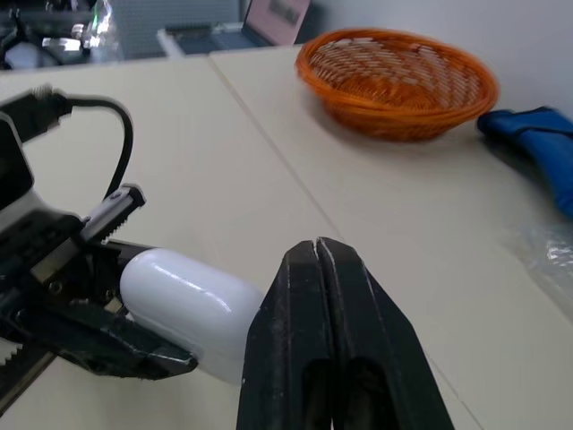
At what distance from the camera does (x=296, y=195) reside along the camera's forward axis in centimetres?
41.7

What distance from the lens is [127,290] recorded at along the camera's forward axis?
0.127 metres

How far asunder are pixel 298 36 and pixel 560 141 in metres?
0.735

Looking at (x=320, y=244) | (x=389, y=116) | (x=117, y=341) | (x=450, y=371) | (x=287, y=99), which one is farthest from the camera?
(x=287, y=99)

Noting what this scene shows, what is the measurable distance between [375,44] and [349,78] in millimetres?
86

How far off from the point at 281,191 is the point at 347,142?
0.150 metres

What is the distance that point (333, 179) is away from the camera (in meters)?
0.446

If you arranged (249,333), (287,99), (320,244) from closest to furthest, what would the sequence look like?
1. (249,333)
2. (320,244)
3. (287,99)

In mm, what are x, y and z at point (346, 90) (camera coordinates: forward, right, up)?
(607, 101, 217)

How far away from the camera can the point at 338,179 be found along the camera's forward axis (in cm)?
44.7

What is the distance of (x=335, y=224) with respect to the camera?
390 mm

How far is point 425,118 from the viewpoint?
44.8cm

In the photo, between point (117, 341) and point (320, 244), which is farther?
point (117, 341)

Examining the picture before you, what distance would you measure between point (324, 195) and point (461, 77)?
34.5cm

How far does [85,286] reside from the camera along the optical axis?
177 millimetres

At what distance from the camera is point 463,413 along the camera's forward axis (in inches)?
10.36

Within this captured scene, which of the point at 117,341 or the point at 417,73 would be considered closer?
the point at 117,341

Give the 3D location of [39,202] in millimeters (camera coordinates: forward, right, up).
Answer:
(170, -123, 6)

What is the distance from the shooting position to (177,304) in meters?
0.117

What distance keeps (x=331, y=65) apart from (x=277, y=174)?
0.289 meters

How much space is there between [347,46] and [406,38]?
10.4 cm

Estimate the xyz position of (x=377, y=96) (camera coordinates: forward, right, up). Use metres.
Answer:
(0.600, 0.154, 0.204)

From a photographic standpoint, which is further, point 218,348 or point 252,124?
point 252,124
